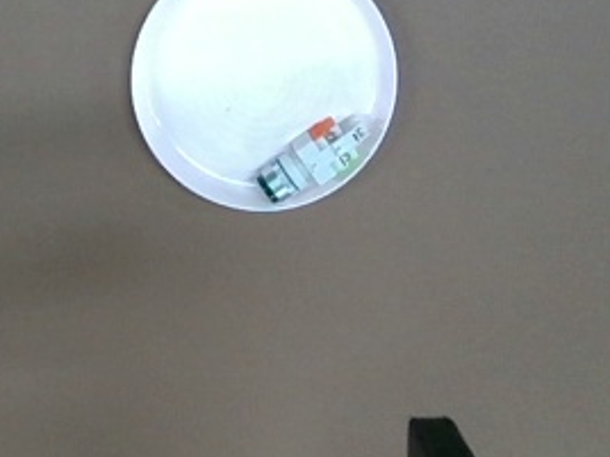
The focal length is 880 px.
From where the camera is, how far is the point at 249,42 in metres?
0.606

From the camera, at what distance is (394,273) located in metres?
0.668

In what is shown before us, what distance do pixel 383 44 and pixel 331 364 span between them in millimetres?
243

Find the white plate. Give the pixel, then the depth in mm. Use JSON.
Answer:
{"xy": [240, 55], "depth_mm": 608}

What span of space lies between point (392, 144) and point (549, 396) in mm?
232

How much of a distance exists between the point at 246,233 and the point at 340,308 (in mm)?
90

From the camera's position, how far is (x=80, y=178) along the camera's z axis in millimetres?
624

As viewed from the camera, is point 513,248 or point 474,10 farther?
point 513,248

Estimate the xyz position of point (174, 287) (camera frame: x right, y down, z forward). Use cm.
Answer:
(-9.7, 4.3, 65.3)

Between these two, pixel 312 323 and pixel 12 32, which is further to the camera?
pixel 312 323

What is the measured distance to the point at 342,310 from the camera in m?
0.672

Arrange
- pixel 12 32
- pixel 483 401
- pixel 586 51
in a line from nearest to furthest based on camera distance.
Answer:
pixel 12 32, pixel 586 51, pixel 483 401

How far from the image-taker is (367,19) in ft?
1.983

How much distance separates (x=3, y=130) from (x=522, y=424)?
1.467 ft

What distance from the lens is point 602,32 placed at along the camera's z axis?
63.4 cm

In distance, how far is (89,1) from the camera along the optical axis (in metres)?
0.590

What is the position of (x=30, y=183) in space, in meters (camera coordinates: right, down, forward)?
(-0.198, -0.032, 0.620)

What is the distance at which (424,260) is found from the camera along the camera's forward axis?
26.29 inches
